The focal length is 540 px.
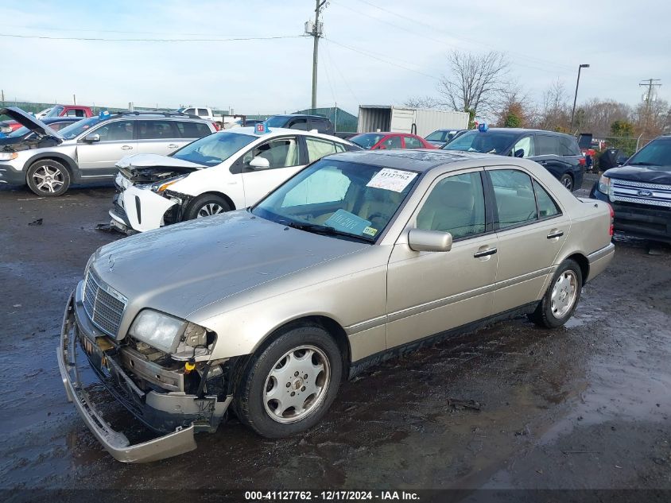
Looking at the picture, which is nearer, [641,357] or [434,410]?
[434,410]

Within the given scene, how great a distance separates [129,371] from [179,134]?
402 inches

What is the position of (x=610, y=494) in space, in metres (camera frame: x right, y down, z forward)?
(1.49, 1.31, 2.94)

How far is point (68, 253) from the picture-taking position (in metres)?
7.02

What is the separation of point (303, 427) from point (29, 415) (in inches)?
67.3

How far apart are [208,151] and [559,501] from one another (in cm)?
691

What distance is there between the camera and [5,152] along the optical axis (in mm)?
10817

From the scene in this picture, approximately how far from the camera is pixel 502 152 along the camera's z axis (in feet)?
37.2

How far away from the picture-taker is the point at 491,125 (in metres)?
45.1

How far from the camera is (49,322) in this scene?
4810mm

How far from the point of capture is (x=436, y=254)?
380 centimetres

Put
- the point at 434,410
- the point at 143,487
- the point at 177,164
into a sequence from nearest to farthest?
the point at 143,487
the point at 434,410
the point at 177,164

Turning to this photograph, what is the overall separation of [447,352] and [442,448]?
1446 millimetres

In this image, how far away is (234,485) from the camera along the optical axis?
2862 mm

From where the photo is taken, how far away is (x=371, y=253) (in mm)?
3494

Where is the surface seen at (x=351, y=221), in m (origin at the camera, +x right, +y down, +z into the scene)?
(0.12, -0.21, 3.87)

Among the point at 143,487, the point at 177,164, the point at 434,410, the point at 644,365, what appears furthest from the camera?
the point at 177,164

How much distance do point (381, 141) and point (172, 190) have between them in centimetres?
909

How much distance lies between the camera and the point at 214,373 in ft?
9.48

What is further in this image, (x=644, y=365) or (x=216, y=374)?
(x=644, y=365)

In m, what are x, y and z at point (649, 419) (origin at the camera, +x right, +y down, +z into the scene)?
(2.15, 1.15, 3.72)

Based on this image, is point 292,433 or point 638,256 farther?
point 638,256

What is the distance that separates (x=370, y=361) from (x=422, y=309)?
0.52m
